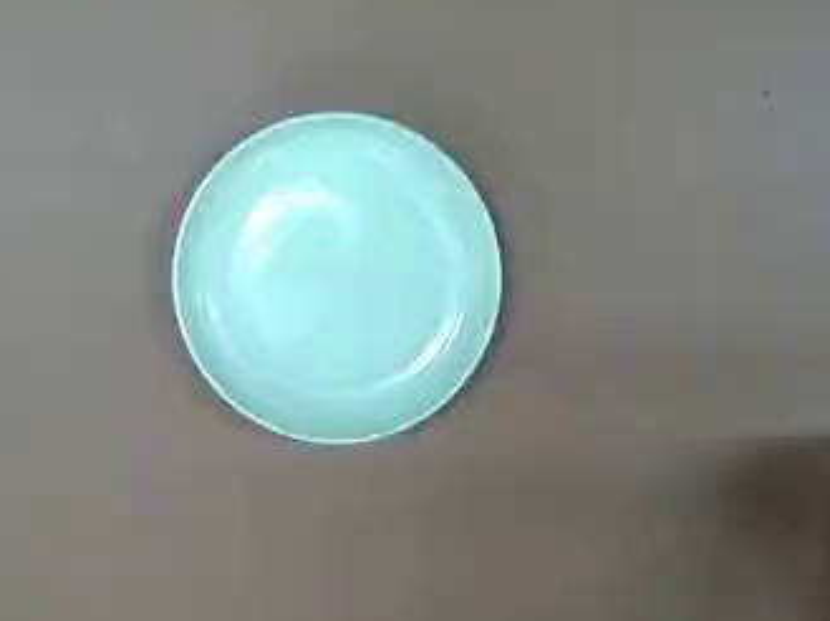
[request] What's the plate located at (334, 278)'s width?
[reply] Approx. 201 mm.
